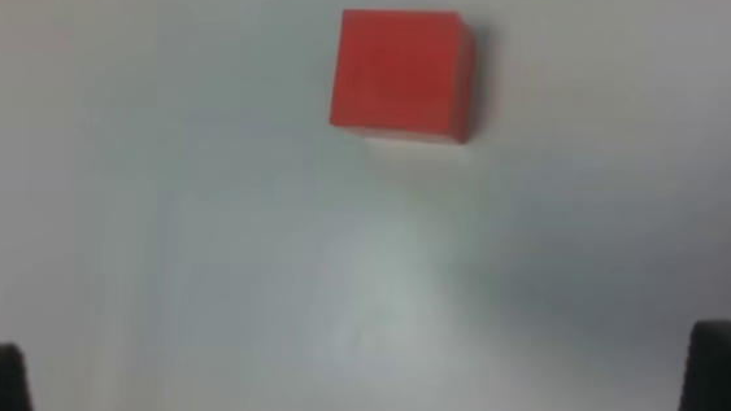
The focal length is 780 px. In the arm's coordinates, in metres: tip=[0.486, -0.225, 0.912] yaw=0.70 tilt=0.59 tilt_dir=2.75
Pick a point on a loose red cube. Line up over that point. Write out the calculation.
Loose red cube: at (403, 73)
Where the gripper would land: (468, 315)
Offset right in the picture ≈ -0.016 m
Offset up in the picture ≈ 0.080 m
Picture right, in the arm's axes = (cos(yaw), sin(yaw)) = (cos(0.70), sin(0.70)) = (0.765, 0.644)
Picture up, in the arm's axes = (-sin(yaw), cos(yaw)) = (-0.644, 0.765)
Move = offset right · picture right + offset up · picture up = -0.016 · (0.765, 0.644) + 0.080 · (-0.644, 0.765) = (-0.064, 0.051) m
Goal = tip + move = (0.486, -0.225) + (-0.064, 0.051) = (0.422, -0.174) m
Distance to move = √((-0.064)² + 0.051²) = 0.082 m
Lined up before moving (within 0.02 m)? 0.082 ≥ 0.02, so no
